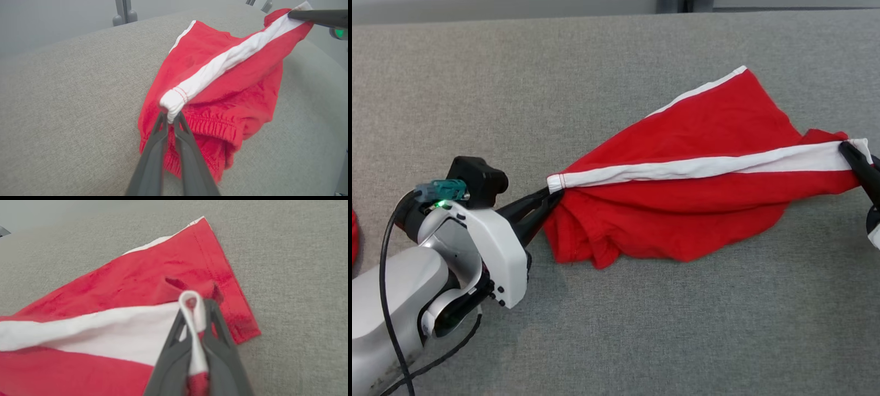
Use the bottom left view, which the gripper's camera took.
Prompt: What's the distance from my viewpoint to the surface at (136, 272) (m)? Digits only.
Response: 0.234

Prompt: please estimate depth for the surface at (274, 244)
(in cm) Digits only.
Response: 20.3

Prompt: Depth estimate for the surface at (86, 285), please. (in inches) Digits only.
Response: 10.4

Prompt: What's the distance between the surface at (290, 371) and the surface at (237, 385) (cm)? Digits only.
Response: 10.2

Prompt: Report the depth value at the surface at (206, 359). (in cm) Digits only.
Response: 7.7

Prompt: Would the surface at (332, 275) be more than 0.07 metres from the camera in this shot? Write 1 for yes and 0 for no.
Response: 1

